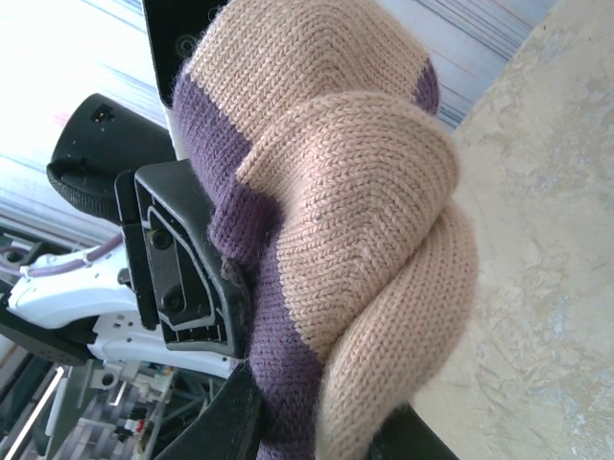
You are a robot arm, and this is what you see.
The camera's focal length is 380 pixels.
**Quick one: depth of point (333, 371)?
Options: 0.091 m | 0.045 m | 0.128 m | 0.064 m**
0.064 m

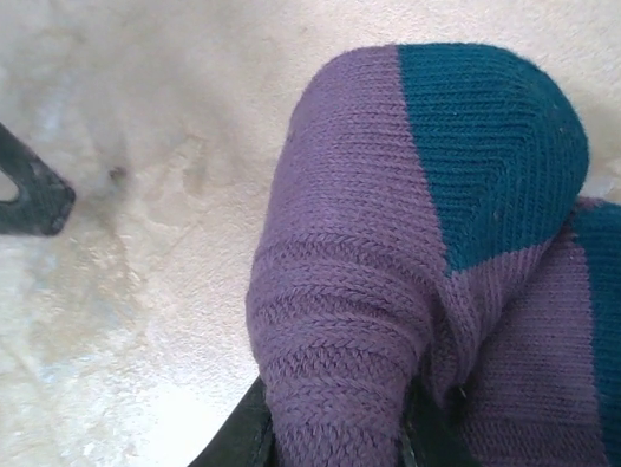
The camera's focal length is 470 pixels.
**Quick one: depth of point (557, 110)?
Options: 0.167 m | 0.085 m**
0.085 m

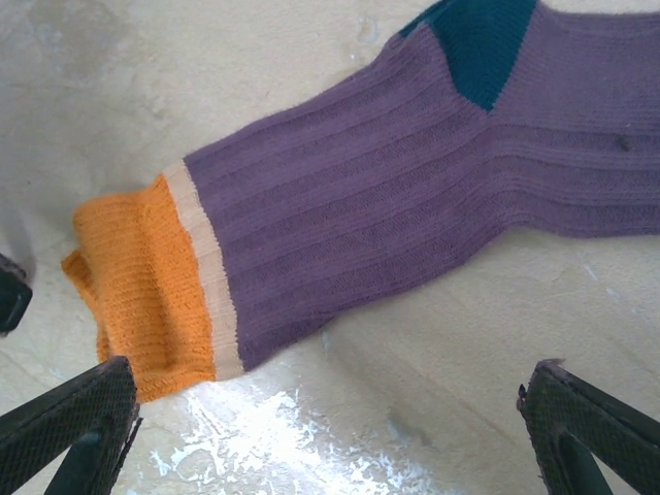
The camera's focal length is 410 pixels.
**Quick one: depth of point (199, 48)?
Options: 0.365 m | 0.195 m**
0.195 m

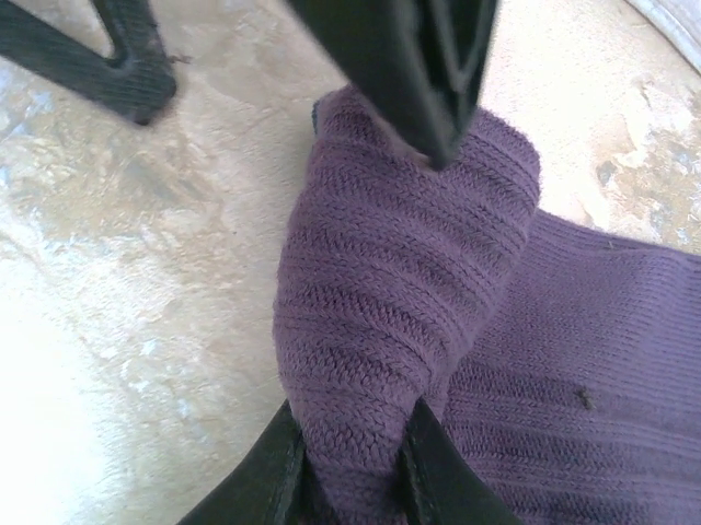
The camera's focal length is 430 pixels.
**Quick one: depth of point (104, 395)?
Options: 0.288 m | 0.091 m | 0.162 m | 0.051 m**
0.091 m

